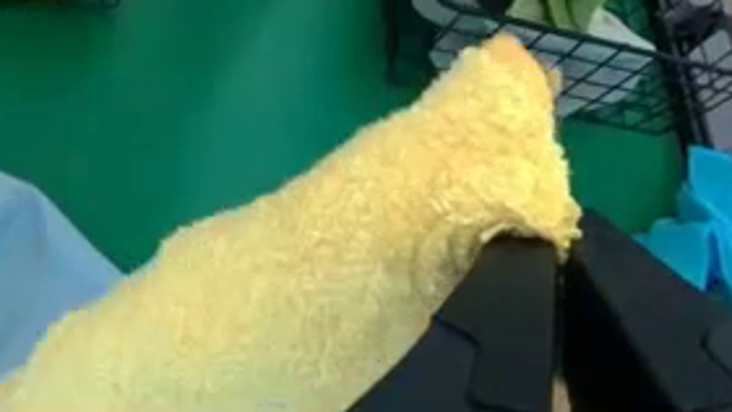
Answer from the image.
The real-world distance between the spot at pixel (360, 280) and the spot at pixel (300, 63) is approximately 48.3 centimetres.
Measured in 3D, the distance from the spot at pixel (66, 123) to the spot at pixel (590, 84) is 35.5 centimetres.
In the comparison between the spot at pixel (66, 123) and the spot at pixel (590, 84), the closer to the camera is the spot at pixel (66, 123).
The spot at pixel (300, 63) appears at a camera distance of 58.4 centimetres.
In camera coordinates, the spot at pixel (415, 29) has a depth of 62.3 centimetres.
